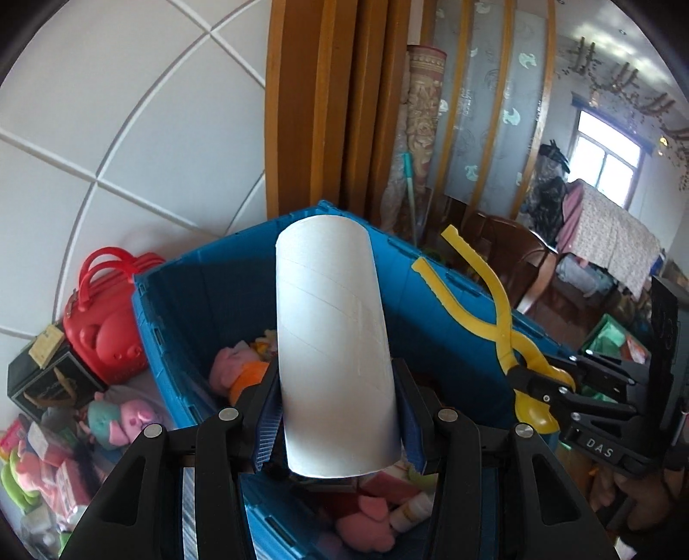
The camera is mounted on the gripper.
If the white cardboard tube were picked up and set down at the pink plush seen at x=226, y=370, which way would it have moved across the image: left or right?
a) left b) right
a)
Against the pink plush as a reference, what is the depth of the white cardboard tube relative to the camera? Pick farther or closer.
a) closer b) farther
a)
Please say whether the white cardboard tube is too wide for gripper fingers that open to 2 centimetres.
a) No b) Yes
b)
